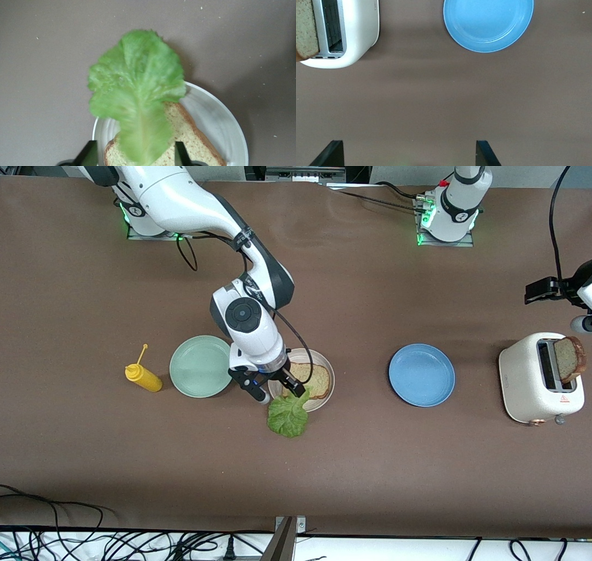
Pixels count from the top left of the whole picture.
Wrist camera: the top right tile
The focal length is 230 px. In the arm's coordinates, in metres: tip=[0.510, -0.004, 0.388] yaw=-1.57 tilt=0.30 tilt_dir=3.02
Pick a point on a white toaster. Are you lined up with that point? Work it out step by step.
White toaster: pixel (347, 0)
Going straight down, the gripper lands at: (426, 24)
Gap right in the image: about -0.120 m
Gap up in the image: about 0.076 m
Image right, in the arm's axes = (cos(yaw), sin(yaw)) = (cos(-1.57), sin(-1.57)) = (0.001, -1.000)
Image up, in the arm's axes = (-sin(yaw), cos(yaw)) = (1.000, 0.001)
Move = gap right * image right + gap up * image up = -0.120 * (0.001, -1.000) + 0.076 * (1.000, 0.001) = (0.076, 0.120) m
Goal = tip + move = (0.510, -0.004) + (0.076, 0.120) = (0.586, 0.116) m
Length of the move = sqrt(0.076^2 + 0.120^2) = 0.142 m
Lined up (within 0.02 m)? 0.142 >= 0.02, so no
